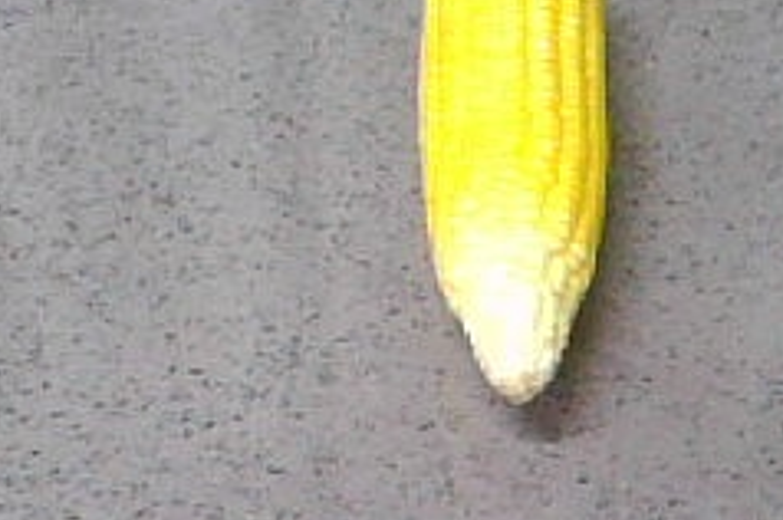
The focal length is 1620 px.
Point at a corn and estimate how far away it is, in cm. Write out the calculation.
Pixel: (514, 1)
Edges: (422, 143), (606, 143)
Size in pixels = 606 - 422 = 184 px
True size ≈ 4.5 cm
Depth = focal length * true size / size in pixels = 1620 * 4.5 / 184 = 39.6 cm
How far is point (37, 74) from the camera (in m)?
0.482
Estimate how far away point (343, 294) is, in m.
0.411
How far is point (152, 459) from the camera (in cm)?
37.3
